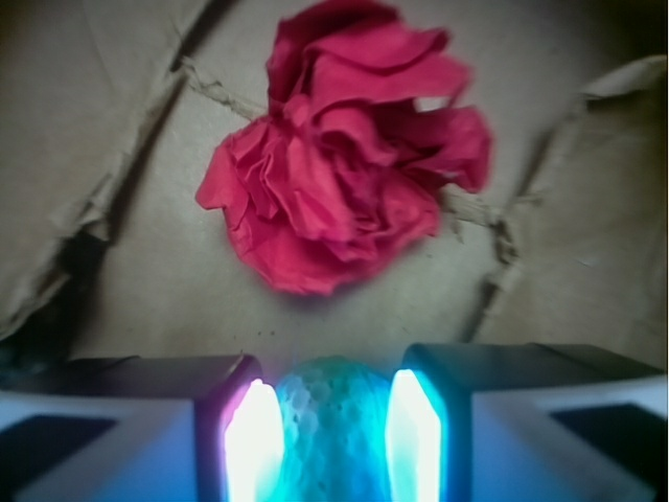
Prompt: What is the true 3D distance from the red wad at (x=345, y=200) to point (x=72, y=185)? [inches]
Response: 3.0 inches

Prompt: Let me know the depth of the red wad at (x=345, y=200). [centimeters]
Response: 5.9 centimeters

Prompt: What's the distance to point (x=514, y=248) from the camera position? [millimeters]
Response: 95 millimeters

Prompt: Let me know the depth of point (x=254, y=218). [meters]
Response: 0.072 meters

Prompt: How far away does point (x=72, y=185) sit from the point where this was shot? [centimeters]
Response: 8.9 centimeters

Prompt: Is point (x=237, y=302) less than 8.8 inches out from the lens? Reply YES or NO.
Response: YES

